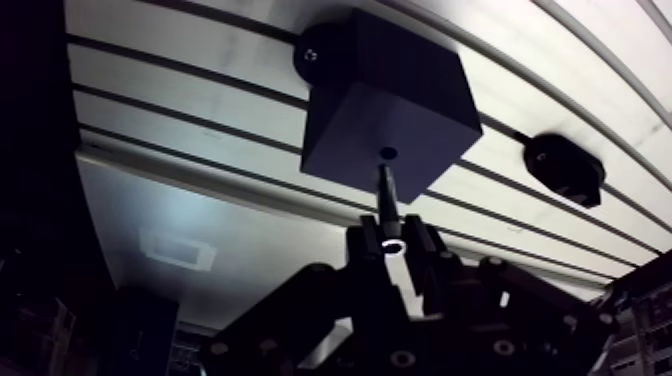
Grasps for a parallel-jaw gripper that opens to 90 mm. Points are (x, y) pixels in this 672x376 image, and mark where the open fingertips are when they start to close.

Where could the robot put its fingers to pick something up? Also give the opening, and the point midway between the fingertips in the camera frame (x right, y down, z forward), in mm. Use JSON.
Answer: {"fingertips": [[536, 186], [608, 150]], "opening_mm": 77, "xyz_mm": [220, -21, 284]}

